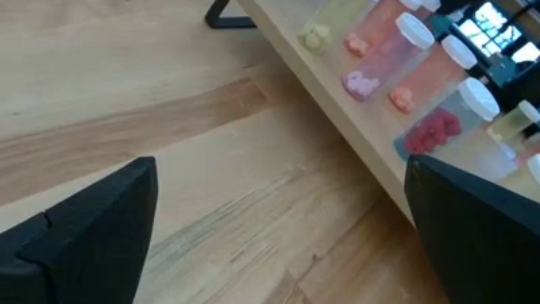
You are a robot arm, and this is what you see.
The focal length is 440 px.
<question>Tool tip moves 30 cm along its heading. Still short of the pink bottle located at (377, 73) afterwards? Format: JSON</question>
<answer>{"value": false}</answer>
<question>Determine whether the white cap located at (475, 95) is within 8 cm of the end-effector fingertips. Format: JSON</question>
<answer>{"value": false}</answer>
<question>If I wanted my jaws lined up with the pink bottle located at (377, 73), how far would I slide sideways? Report lengths in centimetres. Format: JSON Count right as positive.</question>
<answer>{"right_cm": 8.0}</answer>
